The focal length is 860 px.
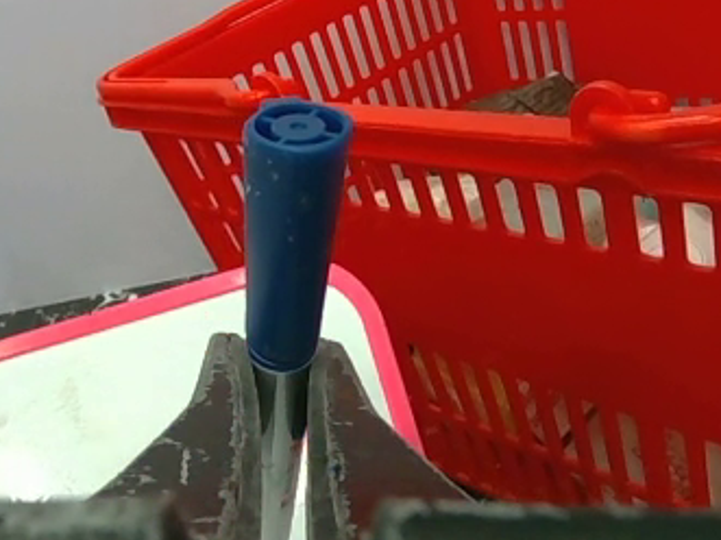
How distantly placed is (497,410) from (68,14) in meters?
0.461

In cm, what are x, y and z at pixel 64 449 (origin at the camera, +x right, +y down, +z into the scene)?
(-8.0, 4.9, 22.7)

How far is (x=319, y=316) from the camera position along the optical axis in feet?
0.388

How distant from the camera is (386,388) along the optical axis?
0.226m

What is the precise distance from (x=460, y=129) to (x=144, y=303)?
0.367 ft

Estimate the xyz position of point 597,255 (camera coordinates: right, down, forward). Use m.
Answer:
(0.076, -0.005, 0.281)

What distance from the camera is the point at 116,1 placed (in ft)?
2.062

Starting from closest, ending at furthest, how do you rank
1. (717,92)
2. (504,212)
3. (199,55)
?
(504,212) → (199,55) → (717,92)

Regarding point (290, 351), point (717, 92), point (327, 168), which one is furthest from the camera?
point (717, 92)

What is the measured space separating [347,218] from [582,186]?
0.124m

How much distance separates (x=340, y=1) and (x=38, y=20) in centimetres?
26.2

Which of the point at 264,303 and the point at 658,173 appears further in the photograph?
the point at 658,173

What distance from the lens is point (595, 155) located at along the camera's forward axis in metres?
0.243

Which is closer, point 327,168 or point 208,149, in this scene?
point 327,168

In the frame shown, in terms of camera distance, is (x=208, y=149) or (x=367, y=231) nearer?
(x=367, y=231)

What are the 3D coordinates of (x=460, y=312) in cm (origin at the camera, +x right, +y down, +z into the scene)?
(4.0, 1.7, 35.3)

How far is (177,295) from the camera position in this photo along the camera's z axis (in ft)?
0.790

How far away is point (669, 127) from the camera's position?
0.715 feet

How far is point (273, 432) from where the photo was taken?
13.2 cm

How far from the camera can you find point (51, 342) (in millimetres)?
241

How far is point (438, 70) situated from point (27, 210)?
14.92 inches

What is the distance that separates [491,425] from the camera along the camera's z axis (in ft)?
1.284

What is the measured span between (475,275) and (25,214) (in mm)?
526
